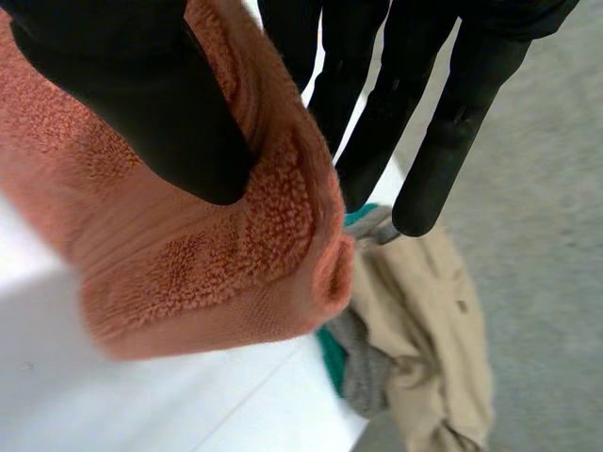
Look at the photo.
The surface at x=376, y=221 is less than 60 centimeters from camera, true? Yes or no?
Yes.
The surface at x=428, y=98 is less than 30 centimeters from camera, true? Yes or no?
No.
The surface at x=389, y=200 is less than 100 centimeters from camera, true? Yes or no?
Yes.
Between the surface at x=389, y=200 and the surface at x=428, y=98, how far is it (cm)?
Best guess: 21.0 centimeters.
